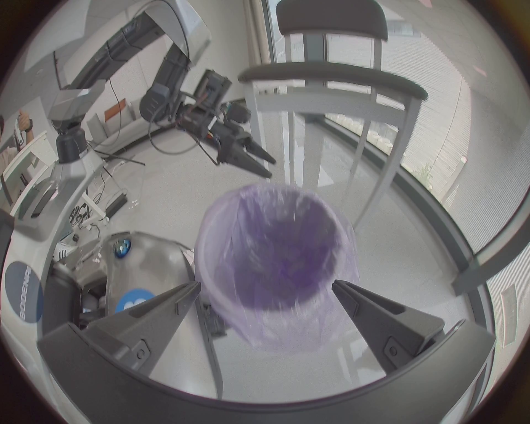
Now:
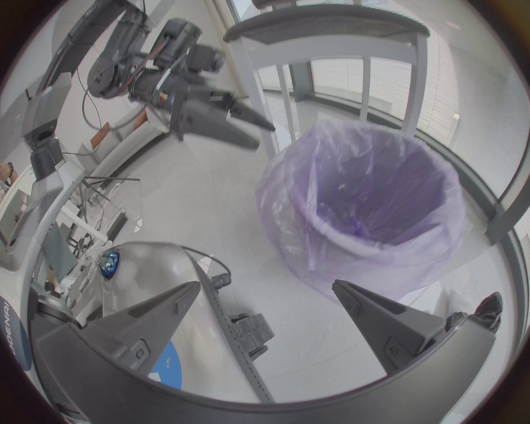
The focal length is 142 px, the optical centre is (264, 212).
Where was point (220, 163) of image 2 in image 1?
[221, 169]
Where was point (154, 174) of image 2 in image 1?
[160, 163]
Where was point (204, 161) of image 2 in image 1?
[207, 163]
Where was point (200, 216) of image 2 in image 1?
[194, 215]
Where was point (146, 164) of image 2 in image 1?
[154, 149]
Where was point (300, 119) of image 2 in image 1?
[302, 142]
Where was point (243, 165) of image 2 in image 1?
[241, 177]
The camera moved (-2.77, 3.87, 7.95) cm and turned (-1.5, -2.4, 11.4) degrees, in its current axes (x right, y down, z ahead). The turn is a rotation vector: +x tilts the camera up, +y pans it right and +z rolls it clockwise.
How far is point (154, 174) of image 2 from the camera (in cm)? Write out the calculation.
Same point in image 1: (160, 163)
Lens distortion: too large to triangulate
Depth by eye ≈ 96.4 cm
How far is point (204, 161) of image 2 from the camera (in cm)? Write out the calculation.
Same point in image 1: (207, 163)
Lens distortion: too large to triangulate
Depth by eye ≈ 78.5 cm
